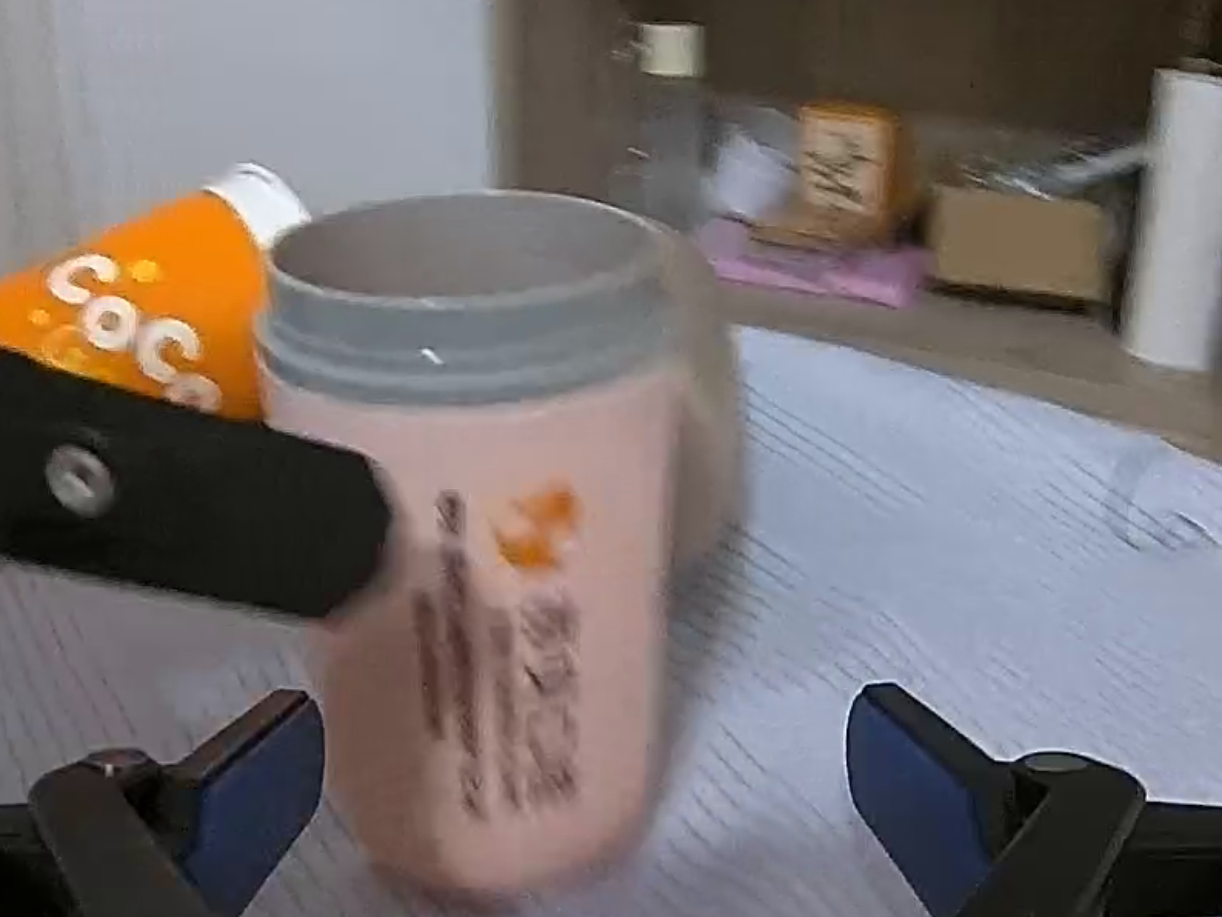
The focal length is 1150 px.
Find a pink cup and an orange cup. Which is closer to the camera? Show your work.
Pink cup: at (479, 340), depth ≈ 14.1 cm
Orange cup: at (153, 306), depth ≈ 31.7 cm
Depths: 14.1 < 31.7
Closer: pink cup
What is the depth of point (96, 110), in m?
1.364
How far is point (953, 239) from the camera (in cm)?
72.1
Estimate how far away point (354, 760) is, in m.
0.180
